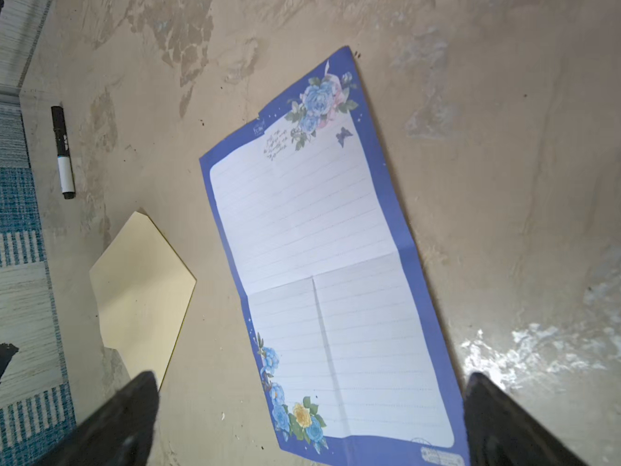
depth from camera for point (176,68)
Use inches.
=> Somewhere near 12.4 inches.
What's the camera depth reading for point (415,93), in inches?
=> Somewhere near 7.0 inches.
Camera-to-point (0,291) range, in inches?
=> That's 26.1 inches.
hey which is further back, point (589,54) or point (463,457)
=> Point (463,457) is further away.
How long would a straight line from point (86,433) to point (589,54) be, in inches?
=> Close to 8.5 inches.
